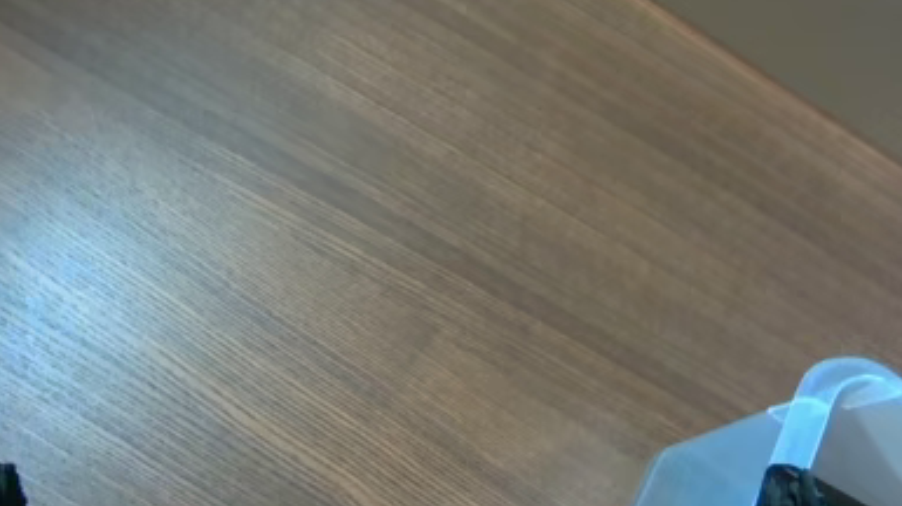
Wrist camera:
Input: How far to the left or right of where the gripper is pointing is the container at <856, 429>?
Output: 18.8 centimetres to the right
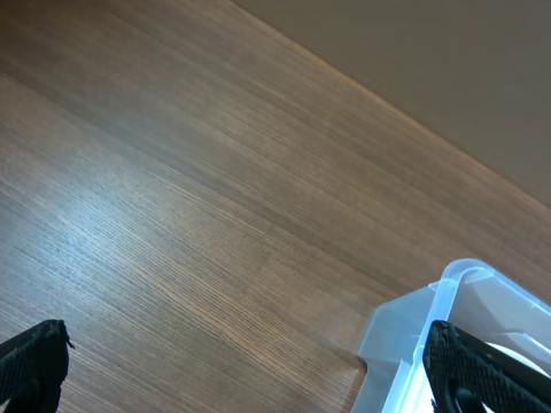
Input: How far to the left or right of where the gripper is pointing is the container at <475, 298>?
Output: 18.6 centimetres to the right
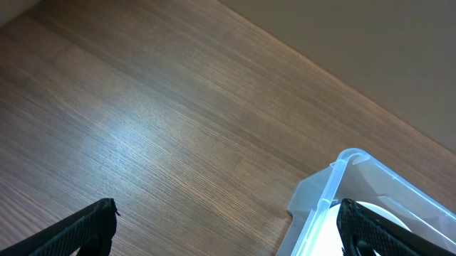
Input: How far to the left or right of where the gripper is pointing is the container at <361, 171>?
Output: 17.1 centimetres to the right
